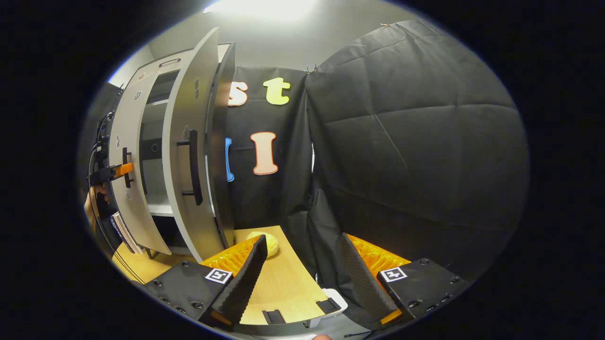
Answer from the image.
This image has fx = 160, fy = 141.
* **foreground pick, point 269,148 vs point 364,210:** Point 364,210.
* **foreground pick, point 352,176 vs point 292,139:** Point 352,176.
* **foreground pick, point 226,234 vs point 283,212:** Point 226,234.
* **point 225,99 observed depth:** 22.1 inches.
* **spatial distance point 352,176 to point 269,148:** 23.7 inches.
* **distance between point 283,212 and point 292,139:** 24.2 inches.
